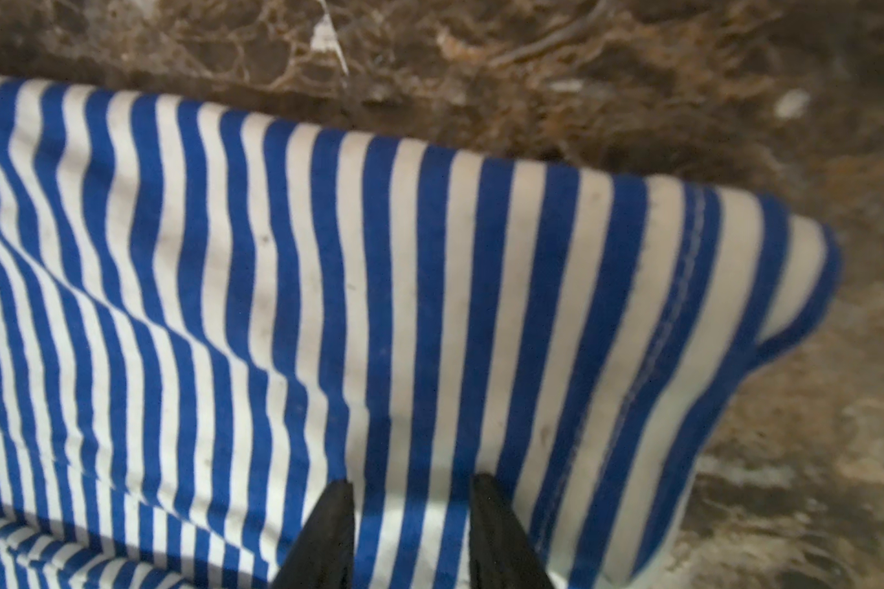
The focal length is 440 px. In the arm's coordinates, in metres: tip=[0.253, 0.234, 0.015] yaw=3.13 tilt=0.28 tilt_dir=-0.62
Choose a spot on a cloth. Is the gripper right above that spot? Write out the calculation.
Cloth: pixel (142, 311)
Where the gripper would land: (413, 502)
Offset right in the image ≈ -0.062 m
Offset up in the image ≈ 0.036 m
Image right, in the arm's axes = (cos(yaw), sin(yaw)) = (cos(3.13), sin(3.13)) = (-1.000, 0.012)
Image up, in the arm's axes = (-sin(yaw), cos(yaw)) = (-0.012, -1.000)
Move = offset right × image right + offset up × image up = -0.062 × (-1.000, 0.012) + 0.036 × (-0.012, -1.000) = (0.062, -0.037) m
New position = tip + move = (0.253, 0.234) + (0.062, -0.037) = (0.315, 0.197) m
Length of the move = √(0.062² + (-0.037)²) = 0.072 m
Lined up (within 0.02 m)? 0.072 ≥ 0.02, so no
